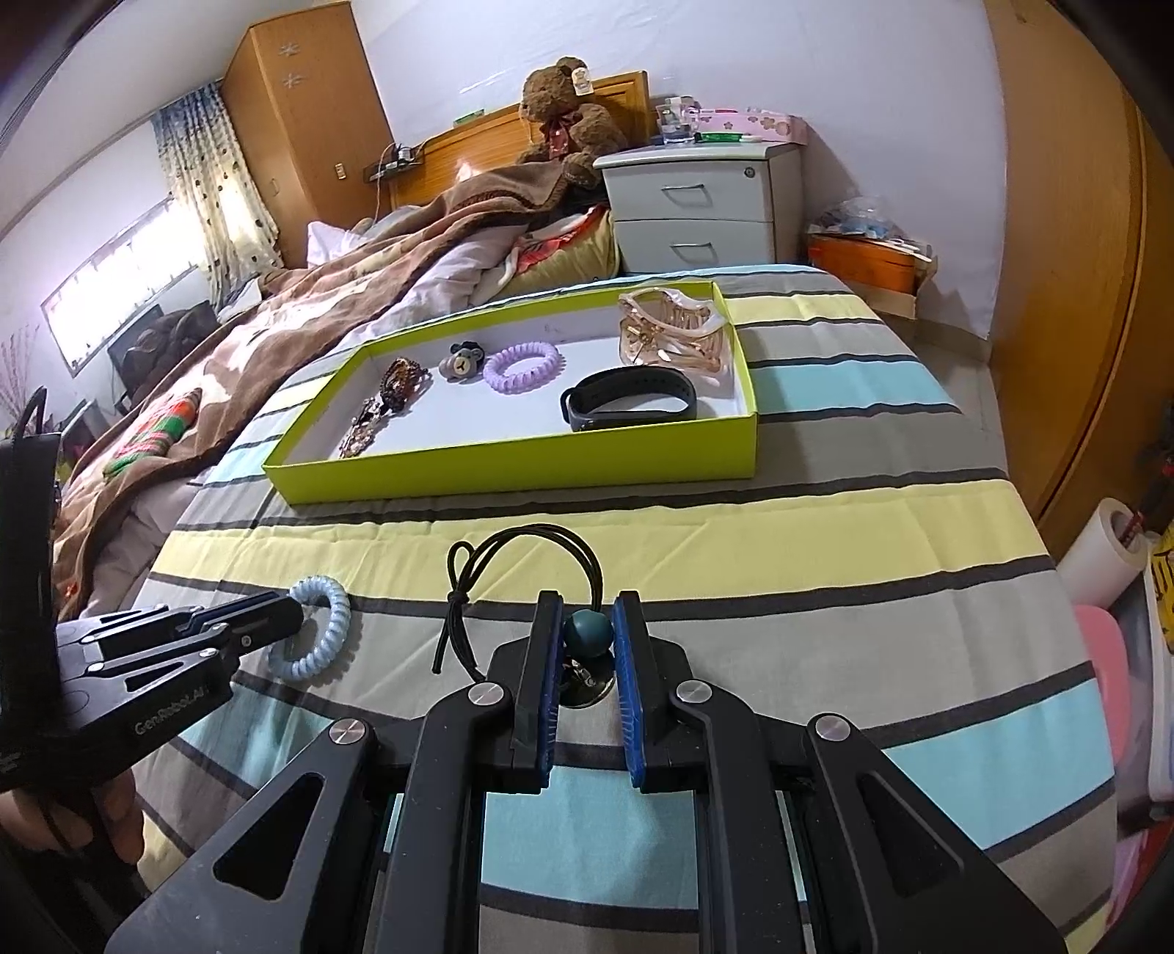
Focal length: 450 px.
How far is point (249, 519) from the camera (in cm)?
25.1
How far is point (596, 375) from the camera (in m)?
0.23
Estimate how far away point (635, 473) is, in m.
0.19
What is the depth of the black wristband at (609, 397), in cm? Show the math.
True size ≈ 6.7 cm
Edge pixels: (560, 402), (694, 389)
Size in the image = √((694 − 560)² + (402 − 389)²) = 135 px
Depth = focal length × true size ÷ size in the image = 450 × 6.7 ÷ 135 = 22.3 cm
